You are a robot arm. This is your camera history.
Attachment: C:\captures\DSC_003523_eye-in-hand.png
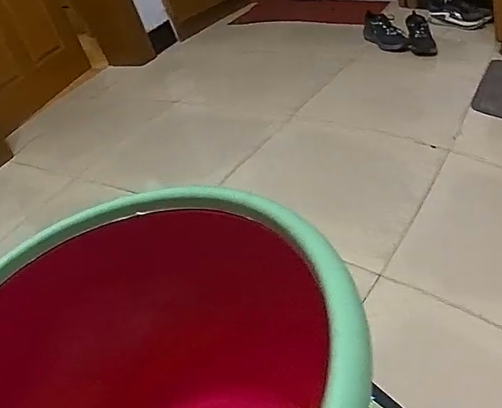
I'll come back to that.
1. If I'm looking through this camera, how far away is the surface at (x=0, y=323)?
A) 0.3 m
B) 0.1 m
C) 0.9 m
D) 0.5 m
A)
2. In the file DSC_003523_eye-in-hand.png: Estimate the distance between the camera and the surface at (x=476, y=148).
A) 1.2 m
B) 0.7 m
A)
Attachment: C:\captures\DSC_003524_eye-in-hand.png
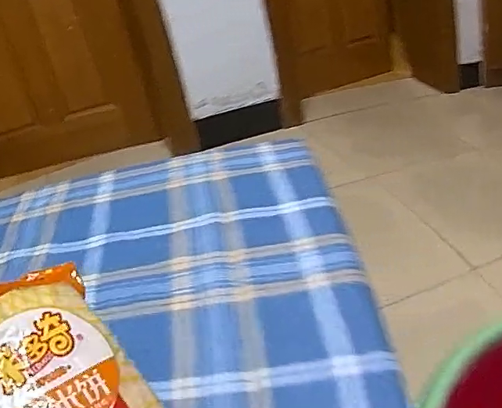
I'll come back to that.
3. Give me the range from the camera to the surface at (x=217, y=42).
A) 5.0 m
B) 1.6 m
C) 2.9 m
B)
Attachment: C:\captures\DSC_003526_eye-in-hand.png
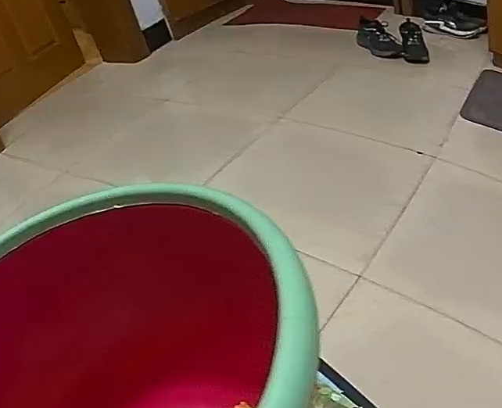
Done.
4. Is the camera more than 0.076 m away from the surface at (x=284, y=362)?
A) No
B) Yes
B)
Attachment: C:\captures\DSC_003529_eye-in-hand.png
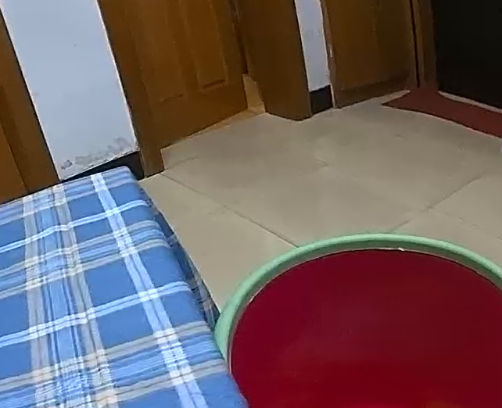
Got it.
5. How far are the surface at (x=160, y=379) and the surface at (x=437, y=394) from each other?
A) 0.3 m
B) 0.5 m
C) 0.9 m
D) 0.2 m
A)
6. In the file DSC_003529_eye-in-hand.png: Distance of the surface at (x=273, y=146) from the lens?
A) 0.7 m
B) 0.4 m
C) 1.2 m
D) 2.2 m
D)
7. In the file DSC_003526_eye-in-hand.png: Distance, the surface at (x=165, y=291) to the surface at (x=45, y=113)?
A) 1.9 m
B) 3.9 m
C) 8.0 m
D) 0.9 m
A)
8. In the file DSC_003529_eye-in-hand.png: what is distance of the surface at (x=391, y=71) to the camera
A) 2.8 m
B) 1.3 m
A)
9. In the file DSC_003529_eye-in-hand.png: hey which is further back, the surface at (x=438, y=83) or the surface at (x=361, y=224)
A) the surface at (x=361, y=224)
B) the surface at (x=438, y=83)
B)
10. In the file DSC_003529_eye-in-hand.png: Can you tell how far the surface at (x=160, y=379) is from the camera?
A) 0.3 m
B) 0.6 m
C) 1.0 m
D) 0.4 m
A)
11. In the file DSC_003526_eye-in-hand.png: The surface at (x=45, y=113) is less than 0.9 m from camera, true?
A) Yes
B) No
B)
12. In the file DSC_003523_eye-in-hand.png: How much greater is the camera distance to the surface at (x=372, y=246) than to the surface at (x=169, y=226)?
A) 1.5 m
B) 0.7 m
B)
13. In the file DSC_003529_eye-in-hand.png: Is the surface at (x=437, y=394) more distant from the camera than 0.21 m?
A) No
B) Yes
B)
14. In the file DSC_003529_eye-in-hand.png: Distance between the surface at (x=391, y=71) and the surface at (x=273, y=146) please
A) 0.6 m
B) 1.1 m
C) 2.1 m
B)
